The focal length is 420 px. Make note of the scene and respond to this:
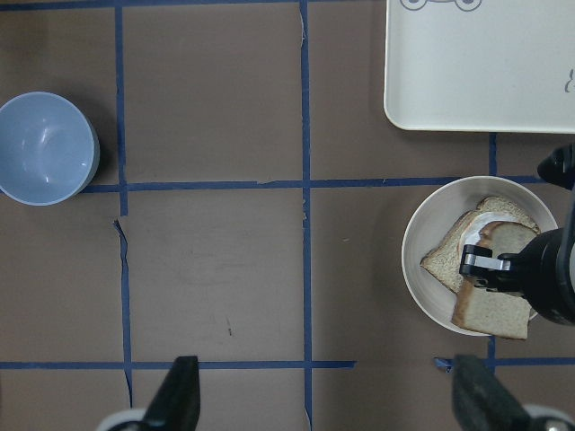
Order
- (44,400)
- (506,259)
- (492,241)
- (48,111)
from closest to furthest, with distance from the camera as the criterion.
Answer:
1. (506,259)
2. (492,241)
3. (48,111)
4. (44,400)

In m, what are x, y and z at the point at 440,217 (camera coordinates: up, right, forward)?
(-0.001, 0.192, 0.532)

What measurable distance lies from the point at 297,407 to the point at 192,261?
237 millimetres

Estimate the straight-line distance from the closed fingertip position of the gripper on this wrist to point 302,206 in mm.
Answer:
388

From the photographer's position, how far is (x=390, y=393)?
21.57 inches

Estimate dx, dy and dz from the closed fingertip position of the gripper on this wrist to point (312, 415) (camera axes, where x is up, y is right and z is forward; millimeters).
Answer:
(-205, 17, 390)

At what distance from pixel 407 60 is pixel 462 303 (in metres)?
0.308

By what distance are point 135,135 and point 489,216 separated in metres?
0.460

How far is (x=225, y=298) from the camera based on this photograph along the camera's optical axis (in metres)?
0.547

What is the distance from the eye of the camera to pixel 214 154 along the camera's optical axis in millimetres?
541

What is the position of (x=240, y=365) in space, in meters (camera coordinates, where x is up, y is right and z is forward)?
(-0.196, -0.065, 0.550)

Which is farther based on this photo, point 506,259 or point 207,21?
point 207,21

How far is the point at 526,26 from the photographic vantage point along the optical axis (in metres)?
0.527

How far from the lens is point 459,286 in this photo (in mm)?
520

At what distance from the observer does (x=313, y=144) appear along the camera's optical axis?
538 millimetres

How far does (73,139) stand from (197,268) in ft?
0.756

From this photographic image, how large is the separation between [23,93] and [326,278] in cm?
46.4

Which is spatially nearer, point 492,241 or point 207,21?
point 492,241

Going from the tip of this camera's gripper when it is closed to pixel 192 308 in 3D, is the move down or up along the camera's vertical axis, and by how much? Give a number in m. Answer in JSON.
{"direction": "down", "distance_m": 0.063}

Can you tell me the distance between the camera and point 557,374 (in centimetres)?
54.3

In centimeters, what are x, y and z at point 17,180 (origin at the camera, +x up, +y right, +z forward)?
(4.6, -34.1, 52.1)

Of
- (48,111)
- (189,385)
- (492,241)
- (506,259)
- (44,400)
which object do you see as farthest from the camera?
(44,400)

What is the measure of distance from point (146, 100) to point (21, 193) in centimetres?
19.3

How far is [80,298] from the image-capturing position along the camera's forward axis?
550 mm

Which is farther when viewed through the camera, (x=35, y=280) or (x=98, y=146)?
(x=35, y=280)

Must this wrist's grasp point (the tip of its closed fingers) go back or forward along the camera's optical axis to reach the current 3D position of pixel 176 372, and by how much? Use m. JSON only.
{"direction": "back", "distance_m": 0.028}

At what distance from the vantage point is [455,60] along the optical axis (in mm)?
530
